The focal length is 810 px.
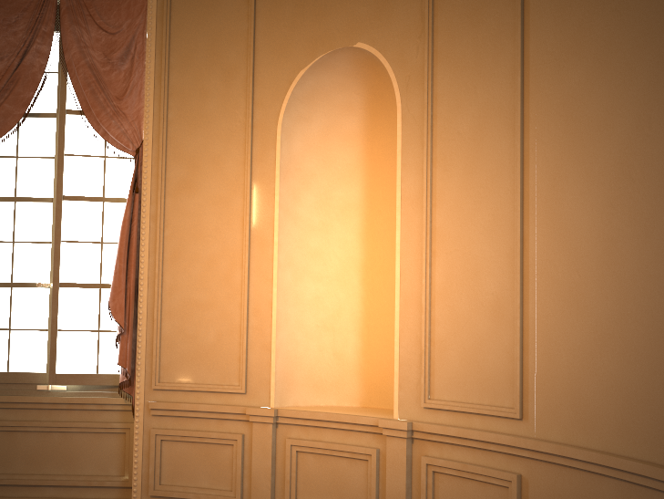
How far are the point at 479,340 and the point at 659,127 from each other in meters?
1.46

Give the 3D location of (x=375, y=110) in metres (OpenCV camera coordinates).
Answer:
(0.29, -0.91, 5.40)

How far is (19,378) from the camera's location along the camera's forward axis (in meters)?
5.73

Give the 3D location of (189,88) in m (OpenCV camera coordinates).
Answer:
(-0.98, -1.10, 5.61)

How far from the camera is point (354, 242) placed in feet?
17.7

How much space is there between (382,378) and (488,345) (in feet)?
4.15

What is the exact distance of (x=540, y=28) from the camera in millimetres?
3945

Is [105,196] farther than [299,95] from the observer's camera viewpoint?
Yes

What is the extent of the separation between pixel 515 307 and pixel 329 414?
146 cm

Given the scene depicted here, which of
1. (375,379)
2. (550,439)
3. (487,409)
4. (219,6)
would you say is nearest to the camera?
(550,439)

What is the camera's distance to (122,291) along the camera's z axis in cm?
547

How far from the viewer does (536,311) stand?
382cm

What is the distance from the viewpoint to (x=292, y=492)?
4.95 m

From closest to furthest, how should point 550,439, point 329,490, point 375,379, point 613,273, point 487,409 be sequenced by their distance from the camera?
point 613,273, point 550,439, point 487,409, point 329,490, point 375,379

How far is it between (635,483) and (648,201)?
1.12 meters

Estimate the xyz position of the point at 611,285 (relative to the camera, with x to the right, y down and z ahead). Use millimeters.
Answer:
(1170, 149, 3378)

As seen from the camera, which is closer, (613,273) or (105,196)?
(613,273)

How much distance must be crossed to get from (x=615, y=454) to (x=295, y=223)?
269 centimetres

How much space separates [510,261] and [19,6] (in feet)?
13.2

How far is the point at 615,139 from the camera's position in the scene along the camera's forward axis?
342 cm

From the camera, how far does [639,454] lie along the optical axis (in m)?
3.15

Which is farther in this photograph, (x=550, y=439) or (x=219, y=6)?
(x=219, y=6)

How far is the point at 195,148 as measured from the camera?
18.2 ft
